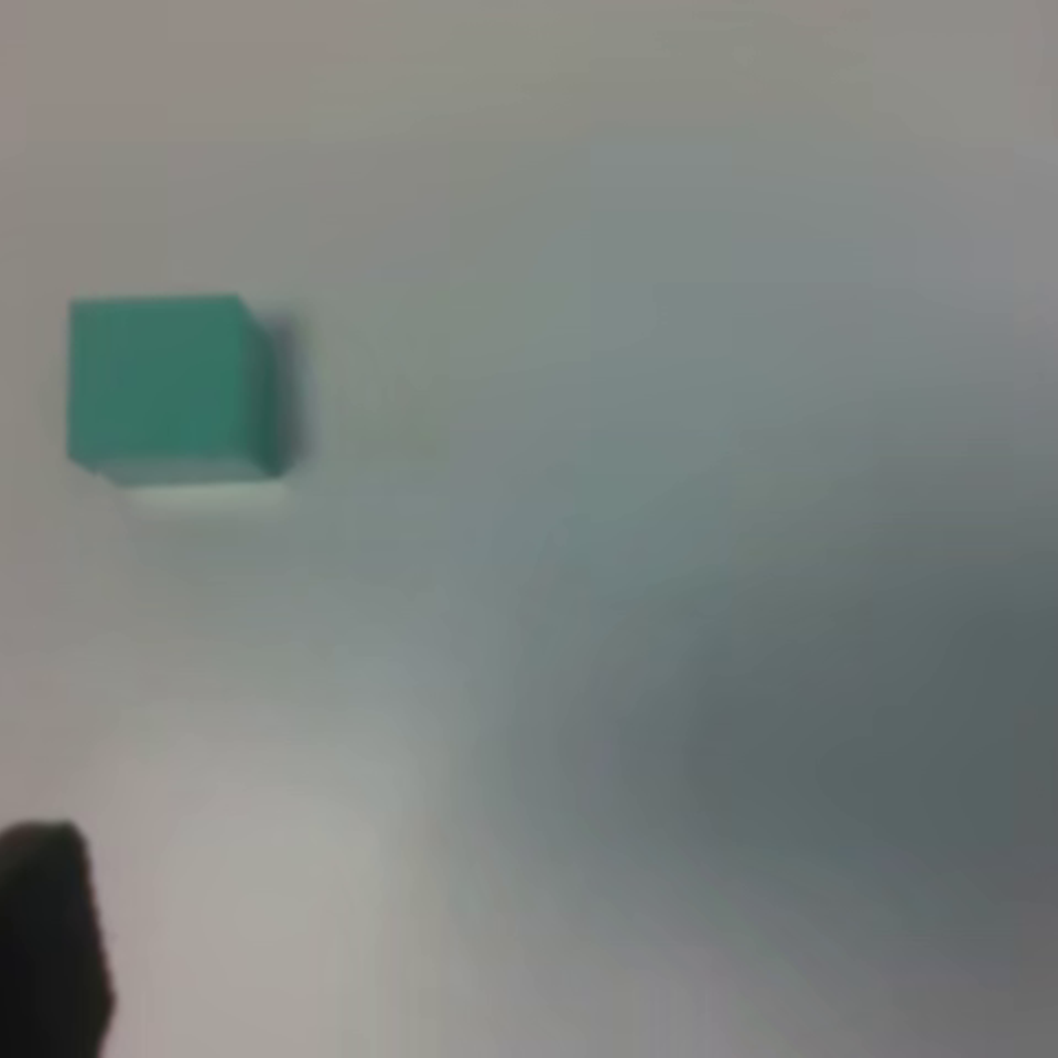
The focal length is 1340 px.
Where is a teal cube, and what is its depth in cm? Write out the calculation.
Pixel: (173, 406)
Edge pixels: (69, 393), (279, 387)
Size in the image = sqrt((279 - 69)^2 + (393 - 387)^2) = 210 px
Actual size: about 5.4 cm
Distance from the camera = focal length * actual size / size in the image = 1340 * 5.4 / 210 = 34.5 cm
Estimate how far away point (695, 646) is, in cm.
36.5
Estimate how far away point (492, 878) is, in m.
0.353
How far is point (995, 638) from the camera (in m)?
0.366
